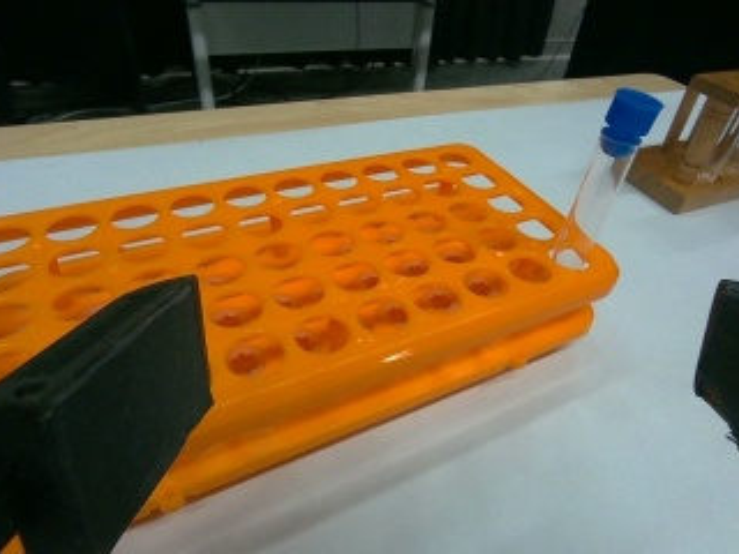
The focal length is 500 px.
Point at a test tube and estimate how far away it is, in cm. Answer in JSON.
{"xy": [633, 109], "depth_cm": 16.5}
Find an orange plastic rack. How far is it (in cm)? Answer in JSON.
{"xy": [384, 287], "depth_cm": 18.6}
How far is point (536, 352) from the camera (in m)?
0.215
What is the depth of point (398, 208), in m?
0.228
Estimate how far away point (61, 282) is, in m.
0.172
